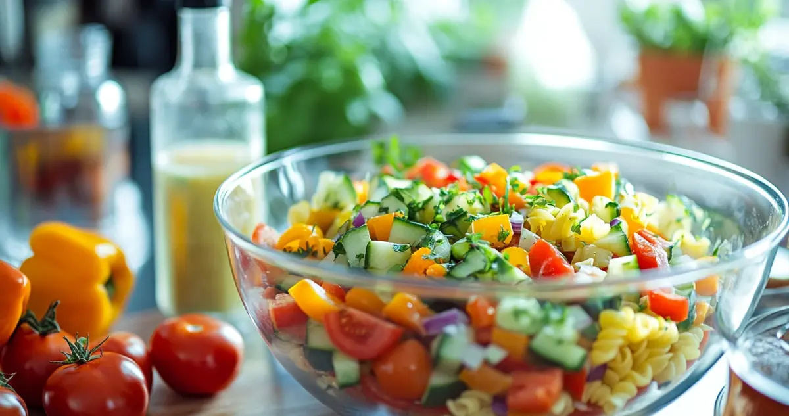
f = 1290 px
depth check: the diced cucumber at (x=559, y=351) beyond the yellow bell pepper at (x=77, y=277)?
nope
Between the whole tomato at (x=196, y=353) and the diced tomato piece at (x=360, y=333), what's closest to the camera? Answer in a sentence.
The closer one is the diced tomato piece.
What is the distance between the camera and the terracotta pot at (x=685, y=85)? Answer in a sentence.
The depth is 1.550 meters.
